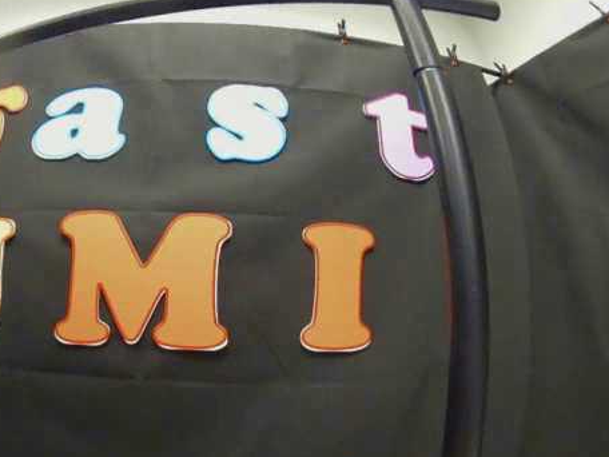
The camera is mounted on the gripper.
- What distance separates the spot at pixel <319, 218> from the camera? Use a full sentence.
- The camera is separated from the spot at pixel <319, 218> by 37 in.
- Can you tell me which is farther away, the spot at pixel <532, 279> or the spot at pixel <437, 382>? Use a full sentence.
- Of the two, the spot at pixel <532, 279> and the spot at pixel <437, 382>, the farther is the spot at pixel <532, 279>.
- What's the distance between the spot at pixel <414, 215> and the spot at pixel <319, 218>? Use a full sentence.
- The direct distance between the spot at pixel <414, 215> and the spot at pixel <319, 218> works out to 9 in.
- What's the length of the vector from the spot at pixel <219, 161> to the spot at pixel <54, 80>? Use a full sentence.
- The direct distance between the spot at pixel <219, 161> and the spot at pixel <54, 80> works out to 22 in.
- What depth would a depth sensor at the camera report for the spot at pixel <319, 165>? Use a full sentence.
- The spot at pixel <319, 165> is at a depth of 39 in.
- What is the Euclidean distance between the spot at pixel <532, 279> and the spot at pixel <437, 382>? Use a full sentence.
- The straight-line distance between the spot at pixel <532, 279> and the spot at pixel <437, 382> is 19 in.
